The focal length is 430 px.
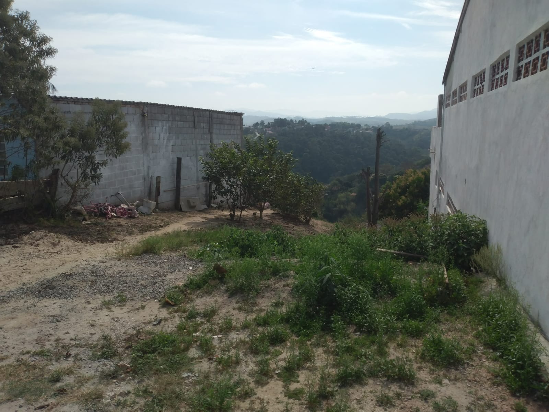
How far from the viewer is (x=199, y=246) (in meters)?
8.97

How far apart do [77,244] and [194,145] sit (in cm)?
837

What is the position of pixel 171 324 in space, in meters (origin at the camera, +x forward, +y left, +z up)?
(5.47, 1.31, -1.49)

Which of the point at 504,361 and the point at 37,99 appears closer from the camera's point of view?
the point at 504,361

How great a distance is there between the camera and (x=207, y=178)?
45.6 feet

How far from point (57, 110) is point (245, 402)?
8.31m

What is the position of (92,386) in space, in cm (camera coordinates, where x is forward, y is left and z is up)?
(409, 172, -170)

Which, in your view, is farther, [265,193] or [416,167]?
[416,167]

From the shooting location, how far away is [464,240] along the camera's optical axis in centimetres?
662

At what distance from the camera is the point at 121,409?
3.73 m

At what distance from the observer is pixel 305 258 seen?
7.18m

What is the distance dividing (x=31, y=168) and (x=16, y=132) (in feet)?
3.54

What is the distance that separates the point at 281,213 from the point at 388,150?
144 feet

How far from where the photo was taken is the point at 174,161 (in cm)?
1565

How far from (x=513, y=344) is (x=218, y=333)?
3.11 m

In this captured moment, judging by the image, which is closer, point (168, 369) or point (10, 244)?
point (168, 369)

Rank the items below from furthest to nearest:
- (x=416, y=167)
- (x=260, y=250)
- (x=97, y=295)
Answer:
(x=416, y=167) > (x=260, y=250) > (x=97, y=295)

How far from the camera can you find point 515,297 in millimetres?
4707

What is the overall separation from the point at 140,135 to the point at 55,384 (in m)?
10.7

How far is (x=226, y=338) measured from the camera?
16.6 feet

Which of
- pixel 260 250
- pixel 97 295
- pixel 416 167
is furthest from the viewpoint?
pixel 416 167

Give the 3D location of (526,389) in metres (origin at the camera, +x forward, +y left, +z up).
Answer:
(3.57, -2.08, -1.51)

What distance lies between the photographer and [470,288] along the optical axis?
17.9ft
